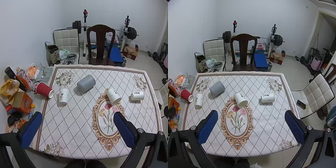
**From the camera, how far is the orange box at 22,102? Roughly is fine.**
about 416 mm

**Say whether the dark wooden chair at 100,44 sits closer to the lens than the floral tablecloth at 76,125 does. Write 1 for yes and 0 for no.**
0

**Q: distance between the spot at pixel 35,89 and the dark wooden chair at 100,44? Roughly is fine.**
about 1048 mm

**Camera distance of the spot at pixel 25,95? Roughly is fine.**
about 455 mm

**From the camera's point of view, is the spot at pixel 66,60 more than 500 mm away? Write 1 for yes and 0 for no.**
1

